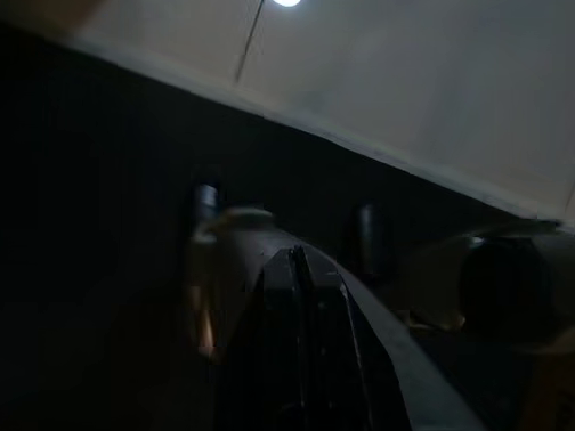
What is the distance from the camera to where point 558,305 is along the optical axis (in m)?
0.30

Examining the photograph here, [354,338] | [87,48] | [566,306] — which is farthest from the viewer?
[87,48]

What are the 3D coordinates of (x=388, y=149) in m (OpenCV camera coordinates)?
(0.150, -0.098, 0.699)

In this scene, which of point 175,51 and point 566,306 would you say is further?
point 175,51

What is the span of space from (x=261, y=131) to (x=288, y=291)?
0.57 metres

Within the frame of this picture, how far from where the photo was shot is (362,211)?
68.1cm

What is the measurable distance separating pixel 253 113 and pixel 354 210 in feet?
0.65

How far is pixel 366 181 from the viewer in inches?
26.97

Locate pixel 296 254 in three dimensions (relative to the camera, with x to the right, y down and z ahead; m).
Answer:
(0.002, 0.009, 0.113)

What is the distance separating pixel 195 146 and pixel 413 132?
1.070 ft

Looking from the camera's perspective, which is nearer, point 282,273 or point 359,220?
point 282,273

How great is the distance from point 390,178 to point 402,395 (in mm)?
634

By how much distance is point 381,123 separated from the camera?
0.70 m

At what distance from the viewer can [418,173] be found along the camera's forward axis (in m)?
0.71

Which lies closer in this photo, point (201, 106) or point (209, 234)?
point (209, 234)

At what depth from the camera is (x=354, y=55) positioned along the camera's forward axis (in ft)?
2.26

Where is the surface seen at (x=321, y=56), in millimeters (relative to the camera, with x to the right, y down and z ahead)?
(49, -230, 678)

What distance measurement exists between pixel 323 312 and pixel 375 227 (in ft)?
1.98

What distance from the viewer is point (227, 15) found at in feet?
2.07

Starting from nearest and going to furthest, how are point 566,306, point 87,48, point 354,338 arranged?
1. point 354,338
2. point 566,306
3. point 87,48

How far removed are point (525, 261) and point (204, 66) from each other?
0.47 meters

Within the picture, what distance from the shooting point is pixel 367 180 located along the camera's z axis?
0.69 metres

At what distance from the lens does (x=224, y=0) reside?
2.057 feet
